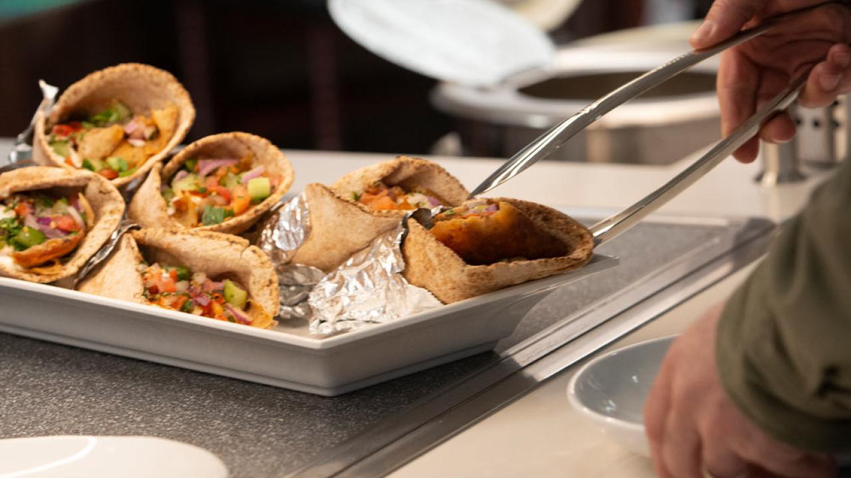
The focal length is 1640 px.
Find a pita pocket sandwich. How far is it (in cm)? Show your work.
Location: (191, 275)
Edge pixels: (104, 263), (277, 290)
Size in pixels = √((277 − 104)² + (290 − 263)²) = 175 px
Real size ≈ 11.9 cm
Distance from the camera = focal length × real size / size in pixels = 1640 × 11.9 / 175 = 111.5 cm
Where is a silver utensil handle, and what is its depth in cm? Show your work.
Location: (697, 166)
Edge pixels: (596, 243), (811, 70)
Size in pixels = √((811 − 596)² + (243 − 70)²) = 276 px
Real size ≈ 18.3 cm
Distance from the camera = focal length × real size / size in pixels = 1640 × 18.3 / 276 = 108.7 cm
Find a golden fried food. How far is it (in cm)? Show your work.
Location: (494, 234)
Edge pixels: (435, 224), (566, 245)
Size in pixels = √((566 − 435)² + (245 − 224)²) = 133 px
Real size ≈ 8.4 cm
Distance from the camera = focal length × real size / size in pixels = 1640 × 8.4 / 133 = 103.6 cm
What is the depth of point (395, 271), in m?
1.06
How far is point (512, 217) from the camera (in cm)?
103.4
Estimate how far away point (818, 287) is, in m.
0.77
